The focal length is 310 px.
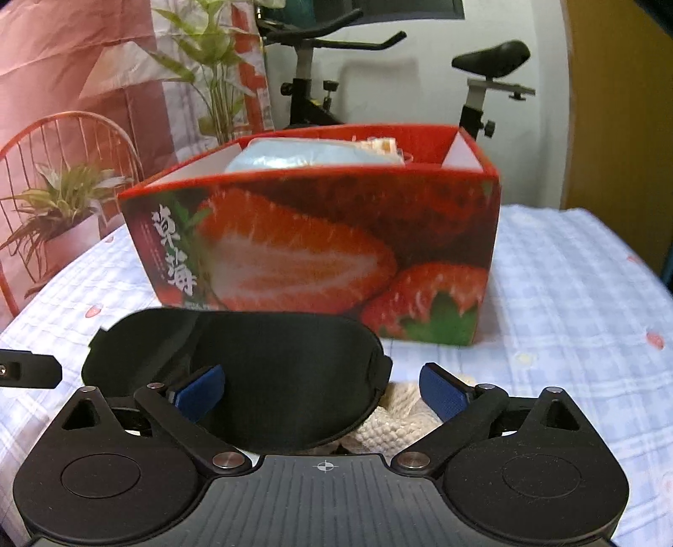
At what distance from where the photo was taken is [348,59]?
104.0cm

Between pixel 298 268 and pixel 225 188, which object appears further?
pixel 298 268

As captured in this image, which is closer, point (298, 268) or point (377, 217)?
point (377, 217)

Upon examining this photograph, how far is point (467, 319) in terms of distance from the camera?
0.200 meters

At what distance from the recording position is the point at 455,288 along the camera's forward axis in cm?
18.9

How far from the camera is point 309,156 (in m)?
0.298

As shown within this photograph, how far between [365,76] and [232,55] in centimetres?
58.7

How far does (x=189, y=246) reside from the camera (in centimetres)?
24.2

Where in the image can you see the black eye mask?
[252, 378]

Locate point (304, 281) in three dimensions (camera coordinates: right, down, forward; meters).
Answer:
(-0.014, -0.009, 0.224)

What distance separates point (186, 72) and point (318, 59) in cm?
72.8

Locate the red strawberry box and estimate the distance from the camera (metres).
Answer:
[319, 244], 0.201 metres

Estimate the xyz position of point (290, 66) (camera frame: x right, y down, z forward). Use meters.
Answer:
(-0.138, -0.955, 1.062)

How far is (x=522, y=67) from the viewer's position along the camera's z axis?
2.403 ft

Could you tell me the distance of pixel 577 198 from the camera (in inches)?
18.06

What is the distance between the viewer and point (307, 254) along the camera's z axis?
8.23 inches

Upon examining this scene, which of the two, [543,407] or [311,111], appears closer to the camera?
[543,407]

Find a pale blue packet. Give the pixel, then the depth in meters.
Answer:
(311, 157), 0.297 meters

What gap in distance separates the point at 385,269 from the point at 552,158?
925mm
